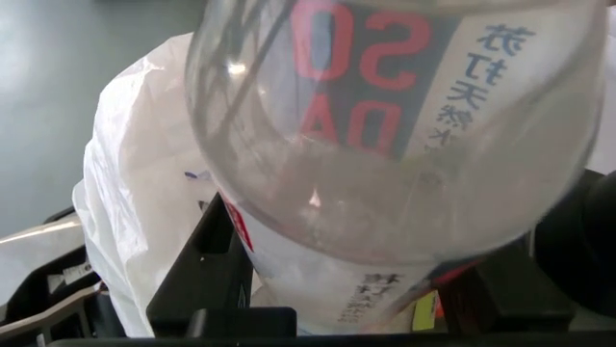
1. depth from camera for the spot at pixel (42, 269)
Use m. Tell me briefly.
Estimated at 0.68 meters.
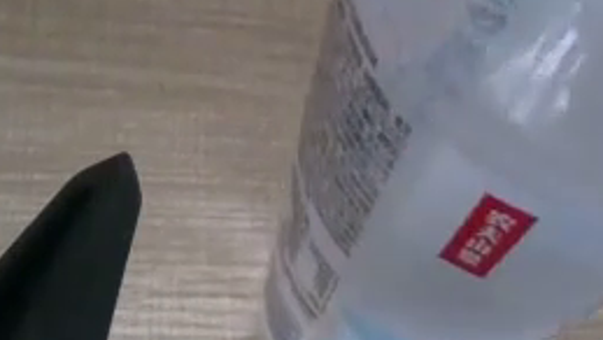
2. depth from camera for the spot at pixel (522, 257)
Use m. Tell me briefly.
Estimated at 0.08 meters.
